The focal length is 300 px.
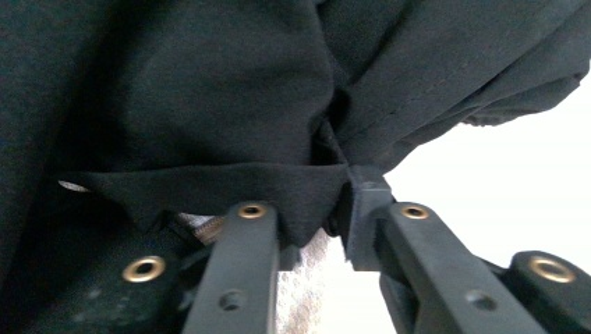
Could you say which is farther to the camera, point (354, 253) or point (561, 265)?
point (354, 253)

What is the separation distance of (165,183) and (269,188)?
2.8 cm

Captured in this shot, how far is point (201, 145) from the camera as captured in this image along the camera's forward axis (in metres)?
0.080

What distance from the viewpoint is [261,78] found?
7.7 cm

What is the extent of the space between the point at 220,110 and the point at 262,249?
3.7 cm

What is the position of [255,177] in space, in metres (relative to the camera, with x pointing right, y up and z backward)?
(-0.010, -0.003, -0.079)

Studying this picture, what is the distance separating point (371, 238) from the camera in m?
0.085

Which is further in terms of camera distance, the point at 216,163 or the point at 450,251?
the point at 216,163

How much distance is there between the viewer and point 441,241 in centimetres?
6.4

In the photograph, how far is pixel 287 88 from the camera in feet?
0.261

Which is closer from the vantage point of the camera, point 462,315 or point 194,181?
point 462,315

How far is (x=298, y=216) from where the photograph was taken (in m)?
0.082

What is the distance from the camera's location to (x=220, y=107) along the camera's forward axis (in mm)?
77

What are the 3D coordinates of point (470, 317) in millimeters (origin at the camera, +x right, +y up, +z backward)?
(27, -23, -47)

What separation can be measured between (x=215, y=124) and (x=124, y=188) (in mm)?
31

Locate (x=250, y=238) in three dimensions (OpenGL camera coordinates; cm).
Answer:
(-1.0, -1.6, -6.7)

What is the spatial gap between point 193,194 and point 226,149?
15 millimetres

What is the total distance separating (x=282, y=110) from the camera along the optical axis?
0.081m

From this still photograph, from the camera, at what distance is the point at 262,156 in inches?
3.32
